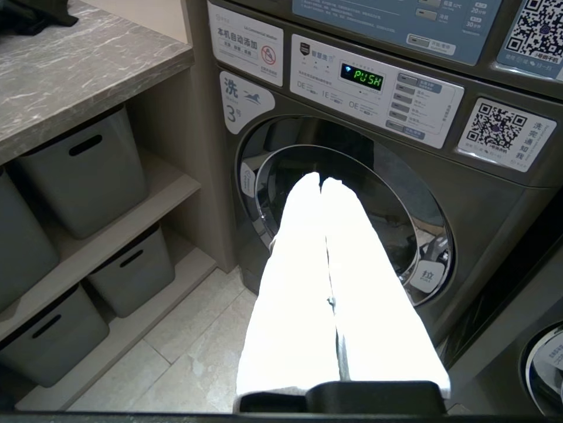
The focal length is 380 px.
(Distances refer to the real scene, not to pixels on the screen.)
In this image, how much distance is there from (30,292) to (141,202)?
0.337m

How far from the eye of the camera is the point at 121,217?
1.022 meters

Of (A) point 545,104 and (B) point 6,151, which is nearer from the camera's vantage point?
(A) point 545,104

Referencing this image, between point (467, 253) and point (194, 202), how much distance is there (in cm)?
83.8

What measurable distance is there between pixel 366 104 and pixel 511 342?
0.559 metres

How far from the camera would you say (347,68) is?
58.7cm

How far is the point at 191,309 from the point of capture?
4.386 ft

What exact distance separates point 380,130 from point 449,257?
28.4cm

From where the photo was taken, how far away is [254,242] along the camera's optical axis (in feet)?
3.667

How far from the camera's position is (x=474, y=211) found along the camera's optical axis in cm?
62.2

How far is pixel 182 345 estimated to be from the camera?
125.8 centimetres

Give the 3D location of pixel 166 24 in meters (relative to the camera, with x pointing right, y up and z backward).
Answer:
(-0.245, 0.399, -0.824)

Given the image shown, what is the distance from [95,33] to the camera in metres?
0.840

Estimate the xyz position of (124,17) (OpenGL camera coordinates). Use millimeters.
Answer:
(-364, 448, -891)

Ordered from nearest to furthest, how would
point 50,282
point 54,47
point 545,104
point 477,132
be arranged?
point 545,104
point 477,132
point 54,47
point 50,282

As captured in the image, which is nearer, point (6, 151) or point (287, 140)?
point (6, 151)

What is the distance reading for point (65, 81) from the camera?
2.363ft

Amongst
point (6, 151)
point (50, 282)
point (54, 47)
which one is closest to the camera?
point (6, 151)

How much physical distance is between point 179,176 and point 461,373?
0.927 meters

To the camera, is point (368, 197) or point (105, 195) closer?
point (368, 197)

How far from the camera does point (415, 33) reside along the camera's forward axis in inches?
19.57

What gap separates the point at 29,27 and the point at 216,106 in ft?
1.409

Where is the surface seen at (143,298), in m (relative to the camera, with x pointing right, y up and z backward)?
(-0.457, -0.287, -1.274)
